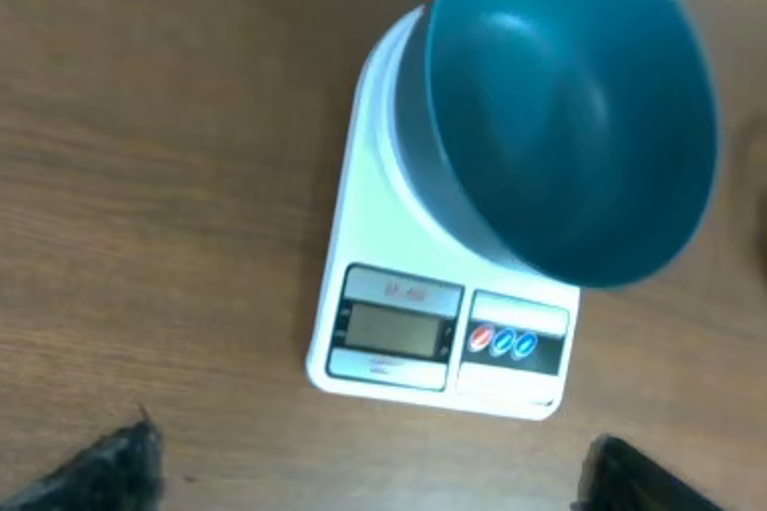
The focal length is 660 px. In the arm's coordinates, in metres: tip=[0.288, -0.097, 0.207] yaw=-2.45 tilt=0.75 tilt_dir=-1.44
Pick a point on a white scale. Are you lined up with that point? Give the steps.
White scale: at (445, 324)
Where the gripper would land, going straight down: (154, 380)
Gap right in the picture ≈ 0.139 m
Gap up in the picture ≈ 0.027 m
Picture right, in the arm's axes = (cos(yaw), sin(yaw)) = (cos(-2.45), sin(-2.45)) = (-0.770, -0.638)
Picture up, in the arm's axes = (-sin(yaw), cos(yaw)) = (0.638, -0.770)
Move = gap right · picture right + gap up · picture up = 0.139 · (-0.770, -0.638) + 0.027 · (0.638, -0.770) = (-0.090, -0.109) m
New position = tip + move = (0.288, -0.097) + (-0.090, -0.109) = (0.198, -0.206) m
Distance to move = √((-0.090)² + (-0.109)²) = 0.141 m
Lined up (within 0.02 m)? 0.141 ≥ 0.02, so no
